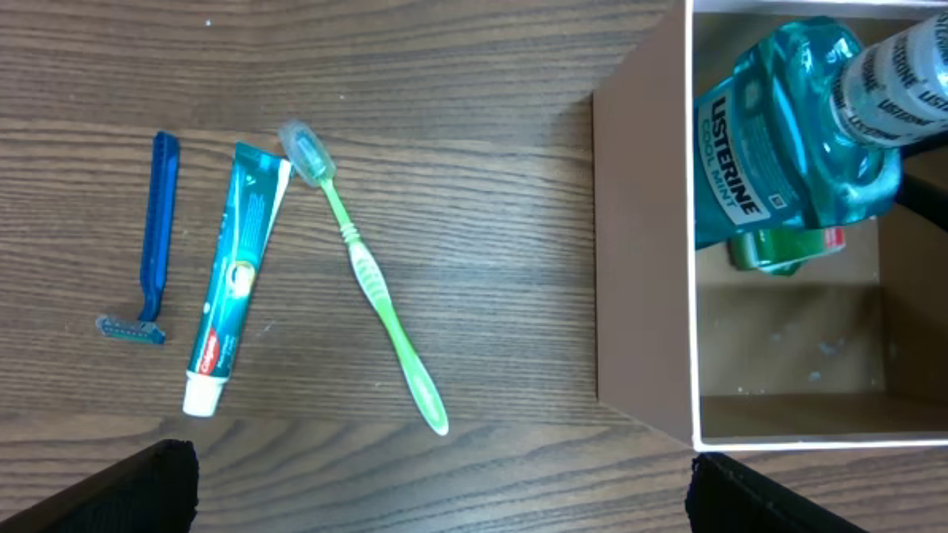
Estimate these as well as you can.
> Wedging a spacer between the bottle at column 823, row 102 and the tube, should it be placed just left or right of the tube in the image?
right
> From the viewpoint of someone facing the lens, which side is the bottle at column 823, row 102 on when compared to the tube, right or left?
left
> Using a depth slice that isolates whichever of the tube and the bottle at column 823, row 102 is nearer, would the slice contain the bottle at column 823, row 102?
yes
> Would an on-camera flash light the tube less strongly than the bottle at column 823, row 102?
yes
